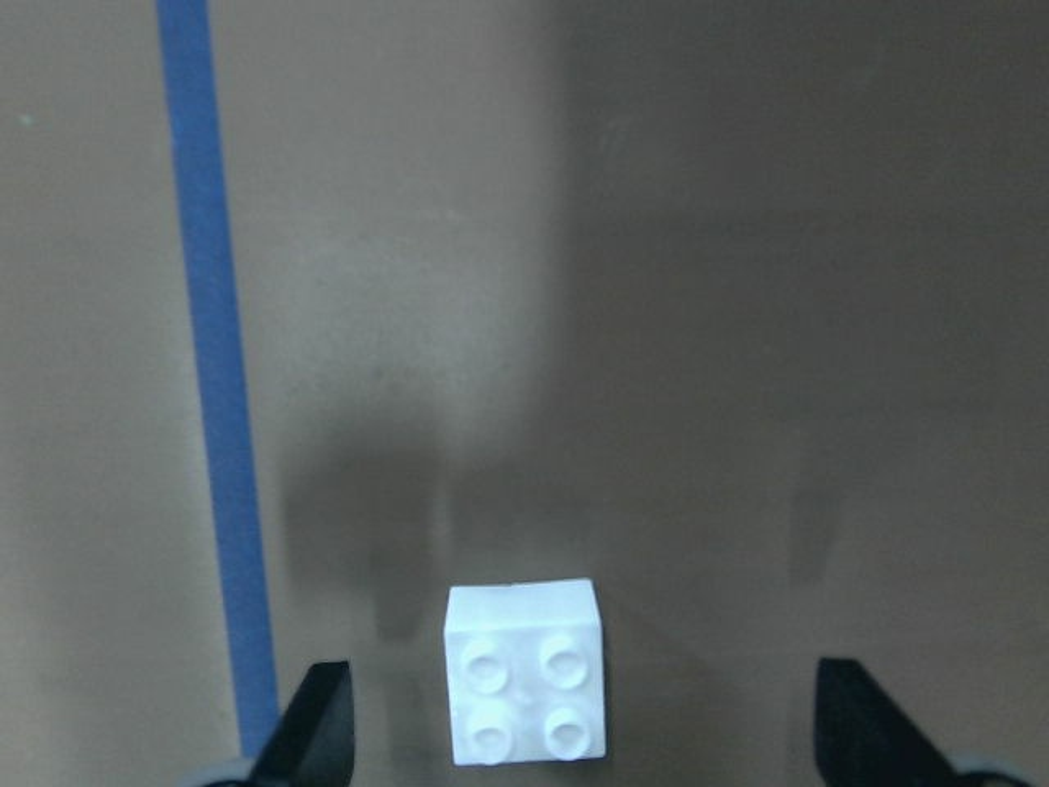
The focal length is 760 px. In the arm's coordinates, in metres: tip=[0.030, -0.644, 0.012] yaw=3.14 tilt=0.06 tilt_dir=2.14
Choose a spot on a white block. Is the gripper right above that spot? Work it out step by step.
White block: at (522, 643)
Going straight down, the gripper lands at: (587, 669)
Error right in the picture: about -0.013 m
Error up in the picture: about 0.007 m
Picture right, in the arm's axes = (cos(yaw), sin(yaw)) = (cos(3.14), sin(3.14)) = (-1.000, 0.002)
Picture up, in the arm's axes = (-sin(yaw), cos(yaw)) = (-0.002, -1.000)
Move = error right * picture right + error up * picture up = -0.013 * (-1.000, 0.002) + 0.007 * (-0.002, -1.000) = (0.013, -0.007) m
Target = tip + move = (0.030, -0.644) + (0.013, -0.007) = (0.043, -0.651) m
Distance to move = sqrt(0.013^2 + (-0.007)^2) = 0.015 m
Lined up (within 0.02 m)? 0.015 < 0.02, so yes
